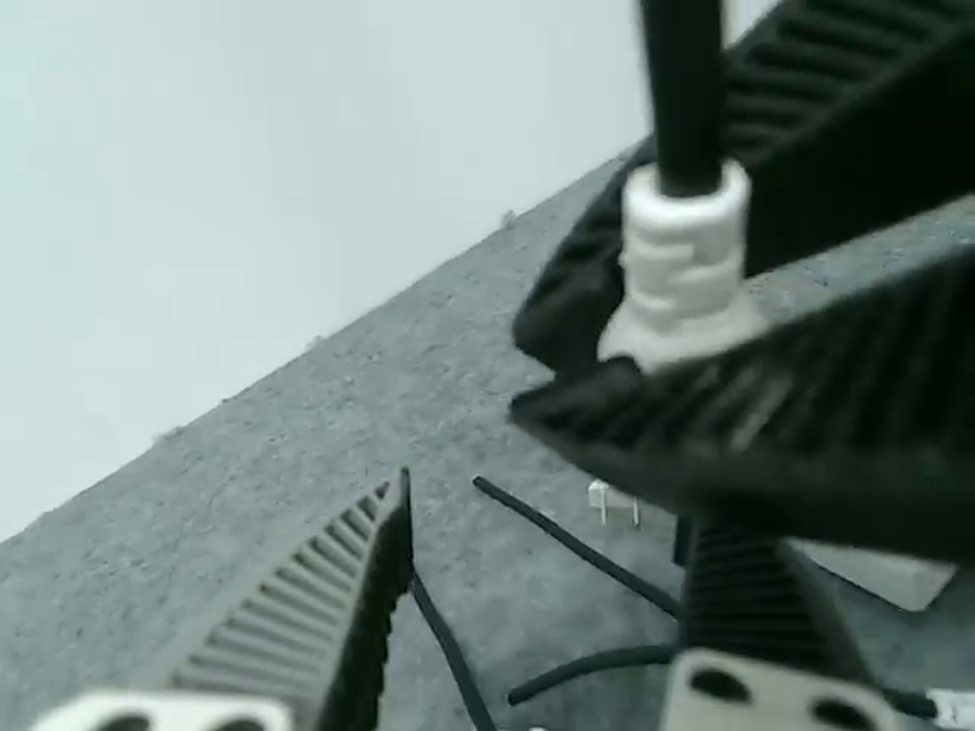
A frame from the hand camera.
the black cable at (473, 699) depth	24 cm
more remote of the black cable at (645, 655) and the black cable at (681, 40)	the black cable at (645, 655)
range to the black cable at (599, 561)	26 cm
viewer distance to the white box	21 cm
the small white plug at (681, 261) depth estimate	6 cm
